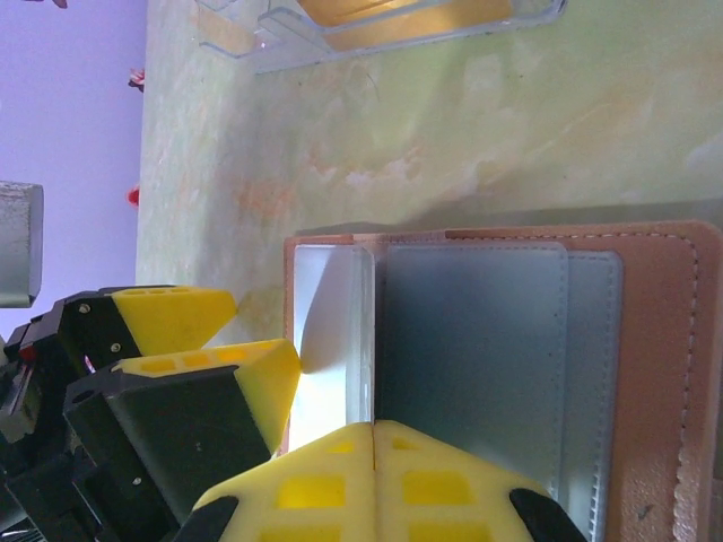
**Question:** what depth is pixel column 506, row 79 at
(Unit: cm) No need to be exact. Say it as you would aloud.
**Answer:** eleven centimetres

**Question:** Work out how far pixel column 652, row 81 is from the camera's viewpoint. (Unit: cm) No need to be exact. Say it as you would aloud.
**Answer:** eight centimetres

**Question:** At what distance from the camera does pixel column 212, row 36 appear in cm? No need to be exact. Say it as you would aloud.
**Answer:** thirty-two centimetres

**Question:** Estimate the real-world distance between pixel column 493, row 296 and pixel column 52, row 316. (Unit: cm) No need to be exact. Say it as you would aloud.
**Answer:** twenty centimetres

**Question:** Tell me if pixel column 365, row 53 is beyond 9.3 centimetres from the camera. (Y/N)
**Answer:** Y

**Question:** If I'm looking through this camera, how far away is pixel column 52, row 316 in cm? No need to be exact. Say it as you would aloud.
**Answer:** twenty centimetres

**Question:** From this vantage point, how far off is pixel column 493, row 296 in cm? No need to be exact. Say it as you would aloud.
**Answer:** ten centimetres

